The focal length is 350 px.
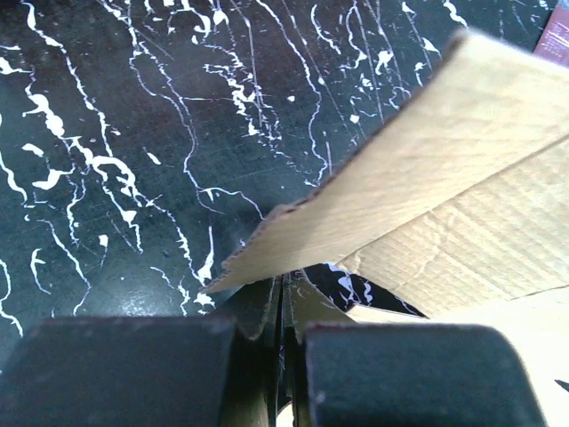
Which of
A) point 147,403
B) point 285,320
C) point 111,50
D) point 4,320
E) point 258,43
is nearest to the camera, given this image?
point 147,403

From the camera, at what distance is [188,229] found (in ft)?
0.733

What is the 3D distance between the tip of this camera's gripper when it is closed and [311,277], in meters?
0.095

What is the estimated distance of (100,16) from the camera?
0.720 feet

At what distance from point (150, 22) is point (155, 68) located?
0.101 feet

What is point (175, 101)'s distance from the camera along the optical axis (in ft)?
0.743

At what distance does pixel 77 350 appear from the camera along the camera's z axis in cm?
3.2

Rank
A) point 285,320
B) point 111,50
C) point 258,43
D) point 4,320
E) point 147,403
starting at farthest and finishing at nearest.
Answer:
point 258,43, point 111,50, point 4,320, point 285,320, point 147,403

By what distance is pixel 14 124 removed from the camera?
20.5 cm

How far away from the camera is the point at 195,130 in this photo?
0.748ft

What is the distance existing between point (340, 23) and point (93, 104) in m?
0.181

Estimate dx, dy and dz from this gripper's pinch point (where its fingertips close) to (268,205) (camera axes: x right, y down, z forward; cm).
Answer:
(-0.9, -2.7, 8.6)

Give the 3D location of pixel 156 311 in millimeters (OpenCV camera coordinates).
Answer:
(-81, 59, 216)

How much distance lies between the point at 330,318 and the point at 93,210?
0.610 feet

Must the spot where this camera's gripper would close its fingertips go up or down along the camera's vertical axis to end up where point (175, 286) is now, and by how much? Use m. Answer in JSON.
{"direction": "down", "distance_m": 0.025}

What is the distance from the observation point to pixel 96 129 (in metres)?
0.215

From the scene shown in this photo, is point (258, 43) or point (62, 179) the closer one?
point (62, 179)

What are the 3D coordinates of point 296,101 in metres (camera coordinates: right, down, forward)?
(0.008, -0.081, 0.245)

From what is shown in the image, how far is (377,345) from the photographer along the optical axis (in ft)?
0.105

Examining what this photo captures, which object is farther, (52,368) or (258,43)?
(258,43)

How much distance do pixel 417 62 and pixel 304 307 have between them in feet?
0.822

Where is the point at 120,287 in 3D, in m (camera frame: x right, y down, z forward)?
(-0.102, 0.044, 0.212)

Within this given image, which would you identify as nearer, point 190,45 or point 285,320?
point 285,320

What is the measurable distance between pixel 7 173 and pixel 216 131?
4.95 inches

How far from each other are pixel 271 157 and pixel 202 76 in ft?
0.234

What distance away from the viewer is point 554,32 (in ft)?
0.974

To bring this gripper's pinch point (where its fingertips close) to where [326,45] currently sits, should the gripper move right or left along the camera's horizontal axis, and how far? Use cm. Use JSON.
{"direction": "right", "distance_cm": 3.2}
